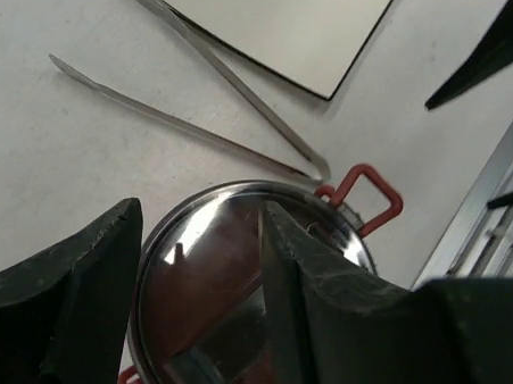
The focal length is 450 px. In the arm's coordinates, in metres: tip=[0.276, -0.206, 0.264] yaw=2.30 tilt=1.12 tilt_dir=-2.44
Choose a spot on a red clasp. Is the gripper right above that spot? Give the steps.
Red clasp: pixel (338, 195)
Spot straight below the gripper: (197, 234)
Error right in the image ≈ 0.084 m
Error up in the image ≈ 0.022 m
Image right, in the arm's axes = (cos(yaw), sin(yaw)) = (cos(2.30), sin(2.30)) = (-0.666, 0.746)
Image up, in the arm's axes = (-sin(yaw), cos(yaw)) = (-0.746, -0.666)
Move = error right · image right + error up · image up = 0.084 · (-0.666, 0.746) + 0.022 · (-0.746, -0.666) = (-0.072, 0.048) m
New position = tip + move = (0.276, -0.206) + (-0.072, 0.048) = (0.204, -0.158) m
Distance to move = √((-0.072)² + 0.048²) = 0.087 m
Lined up (within 0.02 m)? 0.087 ≥ 0.02, so no
